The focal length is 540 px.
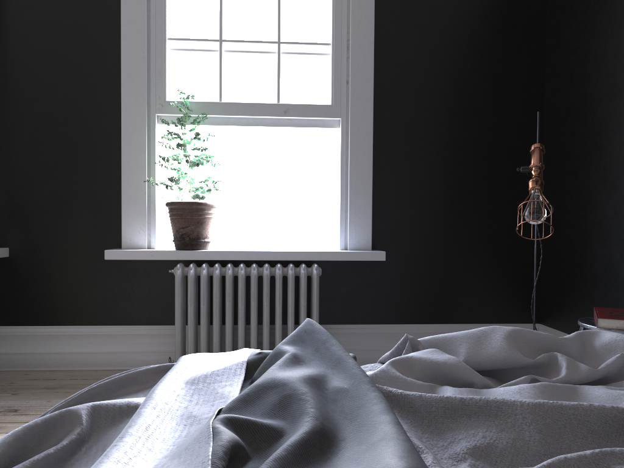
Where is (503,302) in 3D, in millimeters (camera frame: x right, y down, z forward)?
(1521, 460, 4302)

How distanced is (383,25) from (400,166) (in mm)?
1082

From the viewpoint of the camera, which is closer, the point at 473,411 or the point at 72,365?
the point at 473,411

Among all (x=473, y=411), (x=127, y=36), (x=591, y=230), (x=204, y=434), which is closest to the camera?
(x=204, y=434)

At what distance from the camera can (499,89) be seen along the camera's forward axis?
424cm

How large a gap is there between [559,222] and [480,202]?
1.95ft

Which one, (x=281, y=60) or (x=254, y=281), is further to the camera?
(x=281, y=60)

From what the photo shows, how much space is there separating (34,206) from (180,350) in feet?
5.12

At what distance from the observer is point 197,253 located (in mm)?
3819

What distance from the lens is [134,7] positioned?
3883 millimetres

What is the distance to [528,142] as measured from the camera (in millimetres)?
4271

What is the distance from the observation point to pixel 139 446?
950mm

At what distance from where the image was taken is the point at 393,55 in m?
4.17

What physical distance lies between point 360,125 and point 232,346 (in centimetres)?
188

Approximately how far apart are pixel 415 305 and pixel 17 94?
339cm

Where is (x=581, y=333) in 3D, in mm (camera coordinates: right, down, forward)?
(768, 251, 1539)

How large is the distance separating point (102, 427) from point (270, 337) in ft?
9.99

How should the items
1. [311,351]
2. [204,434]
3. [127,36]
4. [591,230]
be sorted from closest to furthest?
[204,434], [311,351], [591,230], [127,36]

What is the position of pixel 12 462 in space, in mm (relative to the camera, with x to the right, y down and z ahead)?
(-555, 404, 1002)

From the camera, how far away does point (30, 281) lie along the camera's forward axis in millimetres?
4033

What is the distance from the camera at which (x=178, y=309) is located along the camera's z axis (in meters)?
3.74

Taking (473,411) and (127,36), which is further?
(127,36)

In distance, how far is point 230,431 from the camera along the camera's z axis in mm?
913
